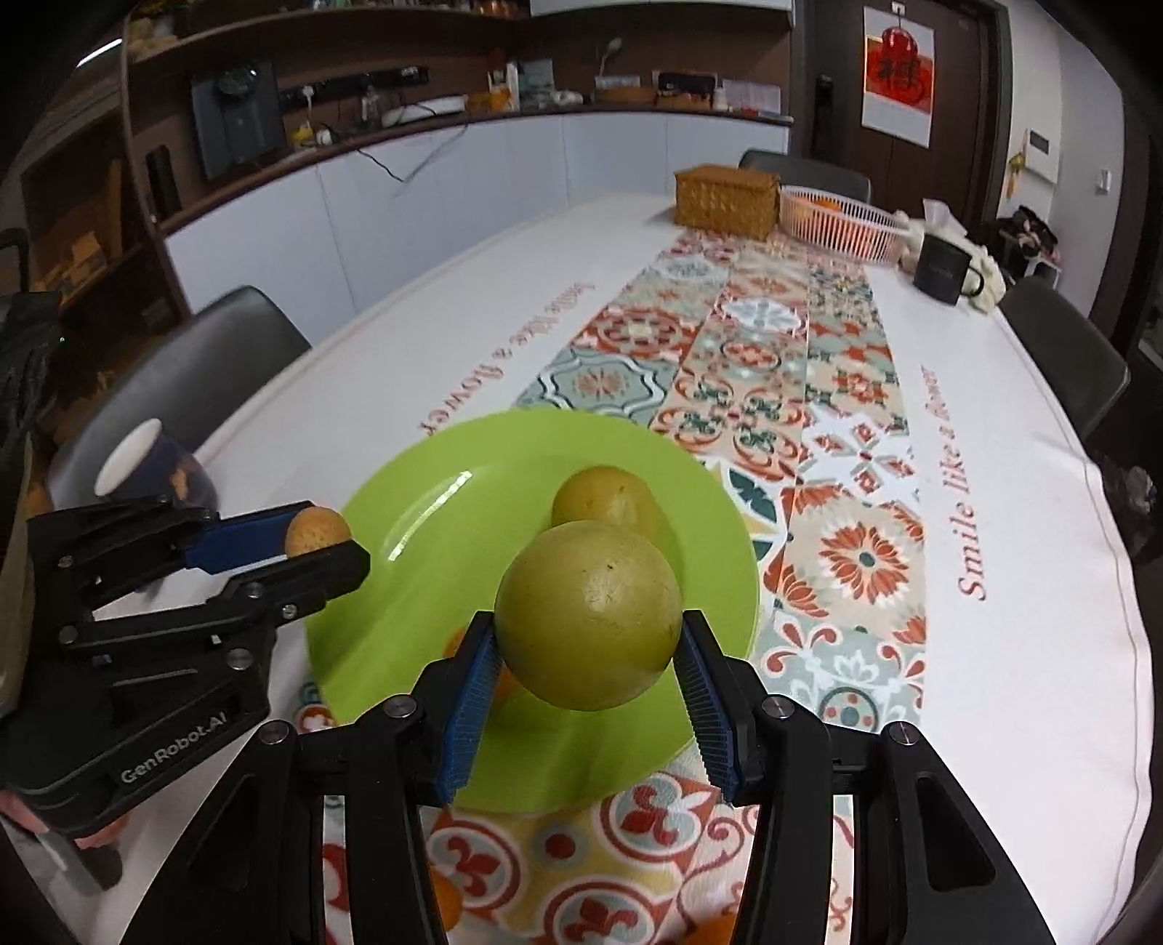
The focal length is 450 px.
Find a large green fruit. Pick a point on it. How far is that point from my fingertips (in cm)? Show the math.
Where the fingertips would meet: at (591, 624), depth ≈ 12.9 cm
Large green fruit: at (589, 615), depth ≈ 9.1 cm
Forward = object depth - fingertip depth = 9.1 - 12.9 = -3.8 cm
Right of the fingertips ≈ -0.1 cm
Down from the fingertips ≈ -1.3 cm
Straight-line distance = sqrt(forward^2 + right^2 + down^2) = sqrt((-3.8)^2 + (-0.1)^2 + (-1.3)^2) = 4.0 cm
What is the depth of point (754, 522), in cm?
23.3
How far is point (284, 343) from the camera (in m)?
0.414
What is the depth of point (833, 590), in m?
0.201
